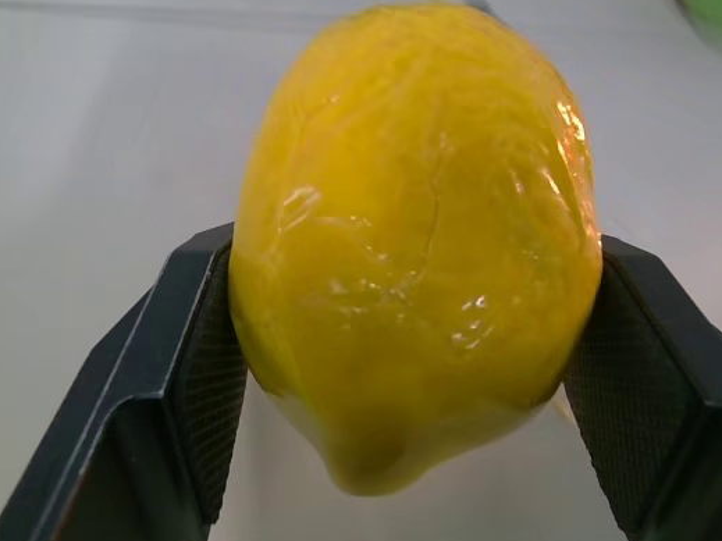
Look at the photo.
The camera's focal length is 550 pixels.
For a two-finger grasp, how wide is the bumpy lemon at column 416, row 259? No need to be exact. Roughly 5cm.
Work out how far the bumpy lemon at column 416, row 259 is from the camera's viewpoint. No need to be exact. Roughly 6cm.
